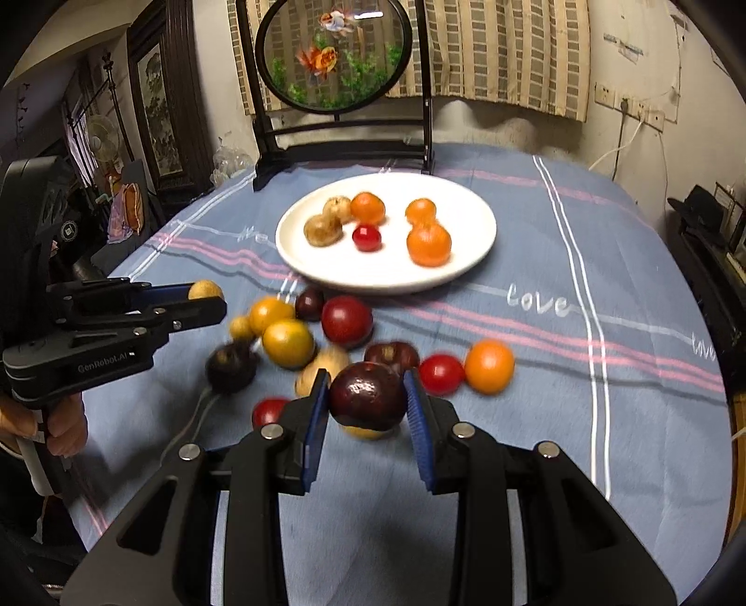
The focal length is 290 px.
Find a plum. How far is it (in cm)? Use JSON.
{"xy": [367, 396], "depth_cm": 10.4}
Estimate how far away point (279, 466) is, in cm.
6.5
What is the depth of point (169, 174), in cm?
133.1
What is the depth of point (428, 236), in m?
0.267
